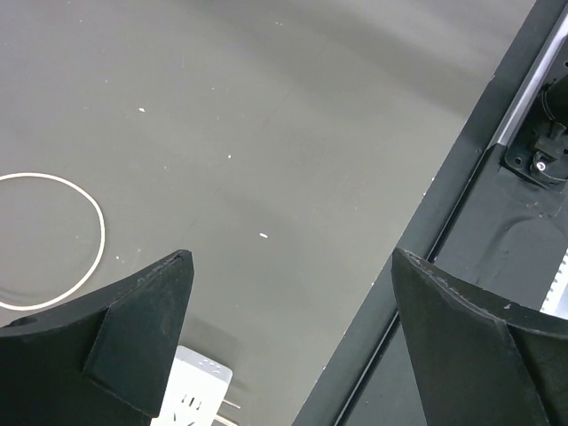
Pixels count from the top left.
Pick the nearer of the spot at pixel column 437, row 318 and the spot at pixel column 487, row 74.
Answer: The spot at pixel column 437, row 318.
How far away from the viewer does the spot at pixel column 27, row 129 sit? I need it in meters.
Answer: Roughly 0.355 meters.
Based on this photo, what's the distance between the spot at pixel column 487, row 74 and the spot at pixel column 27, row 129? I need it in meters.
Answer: Roughly 0.510 meters.
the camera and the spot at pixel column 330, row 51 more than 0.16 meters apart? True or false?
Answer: True.
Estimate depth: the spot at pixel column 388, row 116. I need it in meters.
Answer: Roughly 0.382 meters.
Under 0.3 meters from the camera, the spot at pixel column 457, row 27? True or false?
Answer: False.
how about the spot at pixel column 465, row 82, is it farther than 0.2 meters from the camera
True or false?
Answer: True.
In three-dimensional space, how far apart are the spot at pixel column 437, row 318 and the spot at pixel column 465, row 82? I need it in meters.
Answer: Roughly 0.382 meters.
